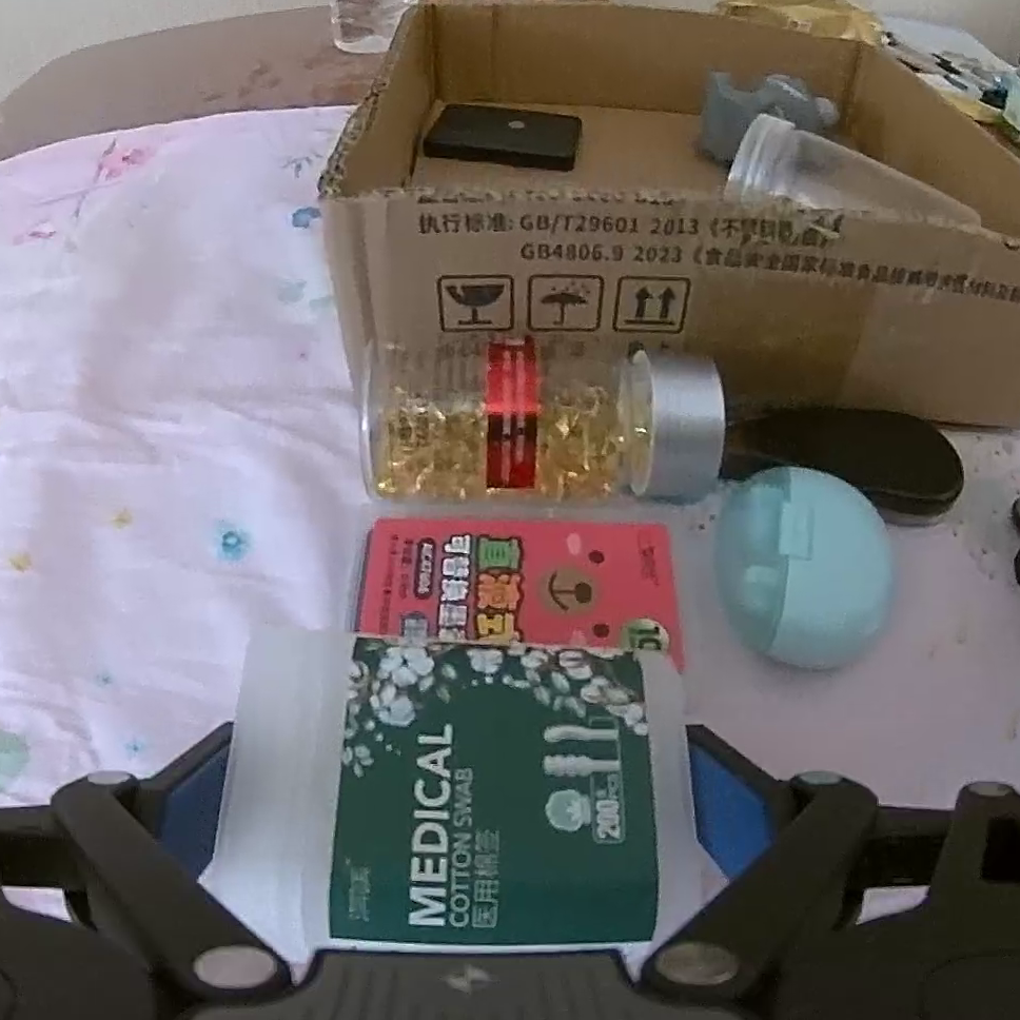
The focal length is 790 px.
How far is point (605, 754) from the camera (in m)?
0.129
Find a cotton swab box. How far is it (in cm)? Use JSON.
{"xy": [465, 791], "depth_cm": 12.4}
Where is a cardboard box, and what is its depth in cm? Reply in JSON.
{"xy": [791, 307], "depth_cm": 19.9}
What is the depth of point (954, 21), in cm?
101.6
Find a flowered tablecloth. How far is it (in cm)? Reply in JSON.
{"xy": [1, 475], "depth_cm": 22.5}
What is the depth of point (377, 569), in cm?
19.4
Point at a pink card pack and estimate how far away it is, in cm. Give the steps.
Position in the image: (517, 586)
Edge pixels: (363, 571), (676, 589)
Apparent span = √((676 - 363)² + (589 - 571)²) = 314 px
Actual span ≈ 7.7 cm
Distance from the camera = focal length · actual span / apparent span = 790 · 7.7 / 314 = 19.4 cm
